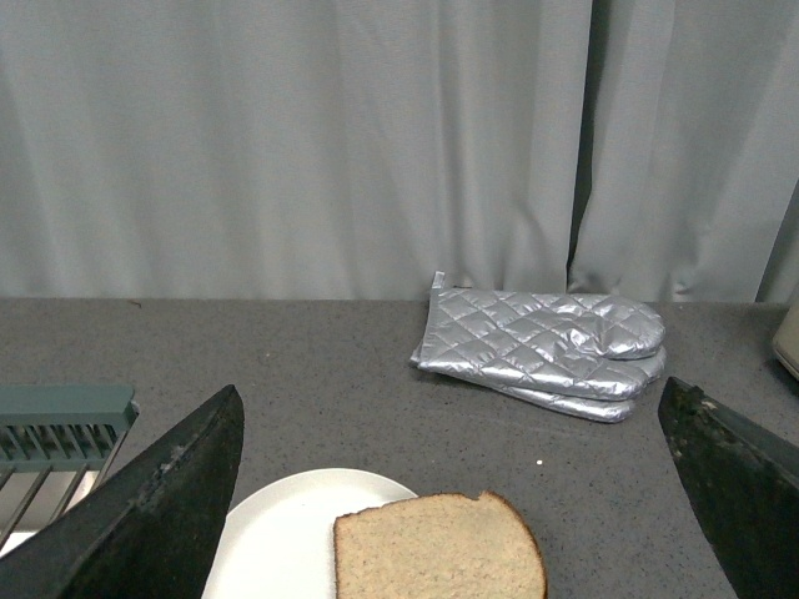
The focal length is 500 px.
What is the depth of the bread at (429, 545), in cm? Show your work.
Physical span: about 13.6 cm
Endpoints: (335, 545), (536, 545)
Span in pixels = 536 - 335 = 201 px
Distance from the camera = focal length * physical span / span in pixels = 500 * 13.6 / 201 = 33.8 cm
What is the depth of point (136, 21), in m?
0.469
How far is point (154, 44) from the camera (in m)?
0.480
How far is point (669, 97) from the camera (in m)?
0.521
